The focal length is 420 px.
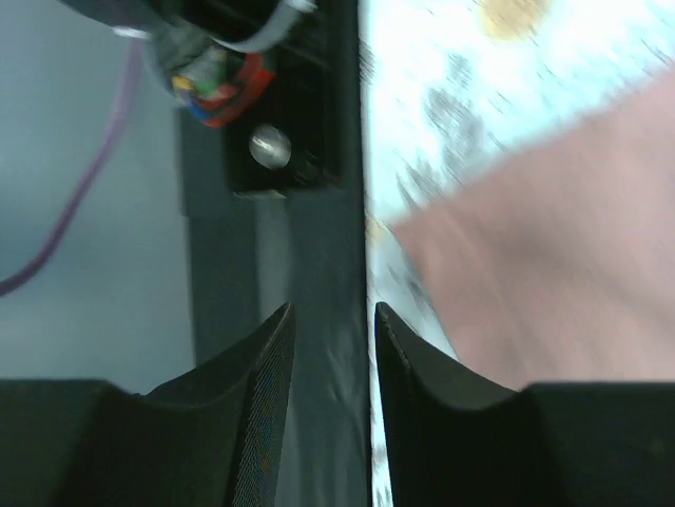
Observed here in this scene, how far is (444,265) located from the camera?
0.176 m

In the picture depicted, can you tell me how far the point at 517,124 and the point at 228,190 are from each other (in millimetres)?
151

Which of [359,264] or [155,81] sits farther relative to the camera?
[155,81]

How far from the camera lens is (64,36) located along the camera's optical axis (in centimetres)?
30.0

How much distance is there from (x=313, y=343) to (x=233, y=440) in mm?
150

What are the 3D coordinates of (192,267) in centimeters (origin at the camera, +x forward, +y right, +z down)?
(25.5, -9.0, 0.6)

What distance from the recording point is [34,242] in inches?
13.87

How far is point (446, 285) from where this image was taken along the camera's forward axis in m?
0.176

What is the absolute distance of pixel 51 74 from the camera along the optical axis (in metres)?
0.315

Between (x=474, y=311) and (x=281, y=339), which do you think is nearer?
(x=281, y=339)

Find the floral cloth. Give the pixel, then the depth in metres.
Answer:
(475, 95), 0.163 metres

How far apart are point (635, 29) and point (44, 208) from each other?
39.8 cm

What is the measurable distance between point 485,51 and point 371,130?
5.5 centimetres

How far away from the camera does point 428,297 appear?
0.592 feet

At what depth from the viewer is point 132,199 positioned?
27.9 centimetres

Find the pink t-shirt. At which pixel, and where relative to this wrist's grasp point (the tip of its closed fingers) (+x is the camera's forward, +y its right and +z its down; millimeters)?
(548,243), offset (5, 81, -25)

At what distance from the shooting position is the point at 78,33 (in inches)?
11.49

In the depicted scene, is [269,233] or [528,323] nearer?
[528,323]

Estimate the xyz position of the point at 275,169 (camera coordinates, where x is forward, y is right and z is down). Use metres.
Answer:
(0.211, -0.032, -0.045)
